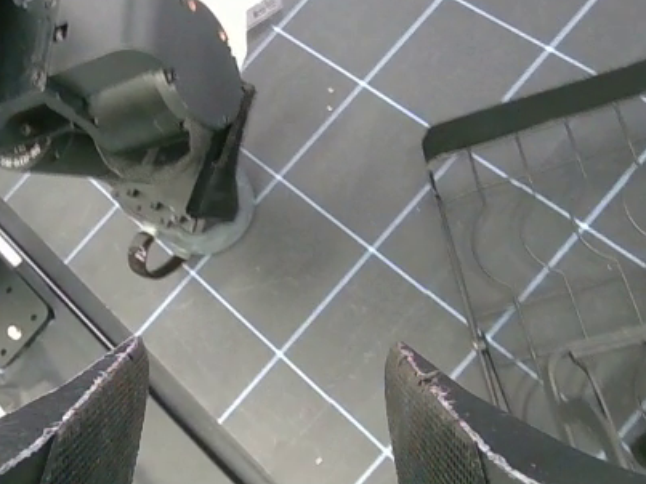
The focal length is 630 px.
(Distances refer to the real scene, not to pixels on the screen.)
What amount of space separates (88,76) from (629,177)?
39.0cm

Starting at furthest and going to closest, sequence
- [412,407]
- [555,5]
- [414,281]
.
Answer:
[555,5] > [414,281] > [412,407]

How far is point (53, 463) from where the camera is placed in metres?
0.080

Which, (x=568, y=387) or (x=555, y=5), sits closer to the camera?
(x=568, y=387)

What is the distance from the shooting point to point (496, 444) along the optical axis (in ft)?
0.283

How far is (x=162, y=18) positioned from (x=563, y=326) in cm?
34.2

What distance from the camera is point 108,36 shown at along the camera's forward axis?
0.763 feet

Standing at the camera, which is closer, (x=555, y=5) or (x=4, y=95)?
(x=4, y=95)

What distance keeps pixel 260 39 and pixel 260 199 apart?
0.528 feet

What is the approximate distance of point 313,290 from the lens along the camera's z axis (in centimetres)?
49.4

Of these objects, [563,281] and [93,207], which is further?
[93,207]

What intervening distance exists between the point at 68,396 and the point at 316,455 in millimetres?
375

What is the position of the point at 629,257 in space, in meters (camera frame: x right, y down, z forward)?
(0.214, 0.011, 0.455)

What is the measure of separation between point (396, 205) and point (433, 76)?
0.119 m

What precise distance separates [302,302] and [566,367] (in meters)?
0.196

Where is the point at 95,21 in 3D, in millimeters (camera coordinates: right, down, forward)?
(-87, -84, 238)

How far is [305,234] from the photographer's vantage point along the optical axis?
51.1 centimetres

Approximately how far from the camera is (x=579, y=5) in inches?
20.89

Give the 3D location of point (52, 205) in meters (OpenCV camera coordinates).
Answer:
(-0.255, -0.034, 0.574)

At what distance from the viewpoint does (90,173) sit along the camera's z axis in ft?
1.036

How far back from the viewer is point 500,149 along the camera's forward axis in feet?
1.647

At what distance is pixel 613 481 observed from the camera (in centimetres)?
6.9

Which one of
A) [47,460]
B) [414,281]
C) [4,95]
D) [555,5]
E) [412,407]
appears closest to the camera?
[47,460]
